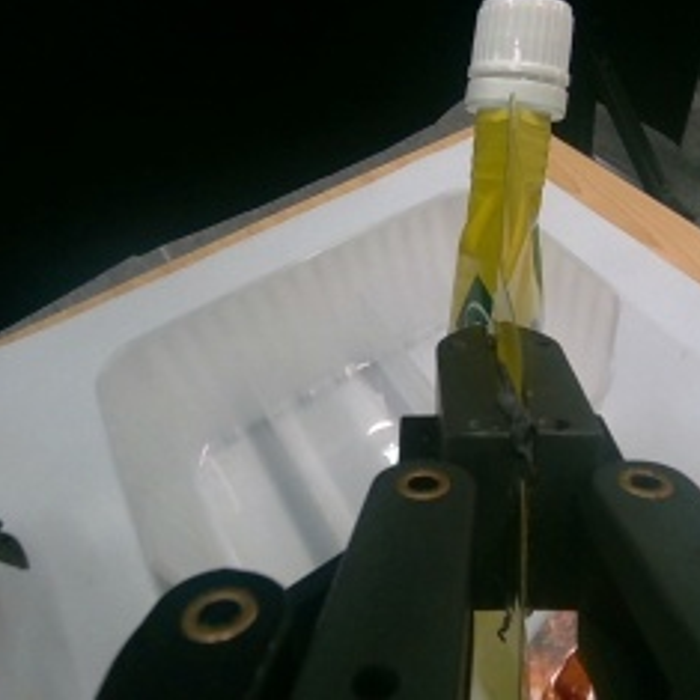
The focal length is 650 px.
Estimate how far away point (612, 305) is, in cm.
31.8
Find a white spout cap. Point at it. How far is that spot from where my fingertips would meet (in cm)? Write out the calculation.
Where the fingertips would meet: at (488, 379), depth ≈ 11.2 cm
White spout cap: at (522, 37), depth ≈ 10.9 cm
Forward = object depth − fingertip depth = 10.9 − 11.2 = -0.3 cm
Right of the fingertips ≈ 0.6 cm
Down from the fingertips ≈ -5.8 cm
Distance = √(forward² + right² + down²) = √((-0.3)² + 0.6² + (-5.8)²) = 5.8 cm
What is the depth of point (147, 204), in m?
1.27
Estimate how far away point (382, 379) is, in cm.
40.7
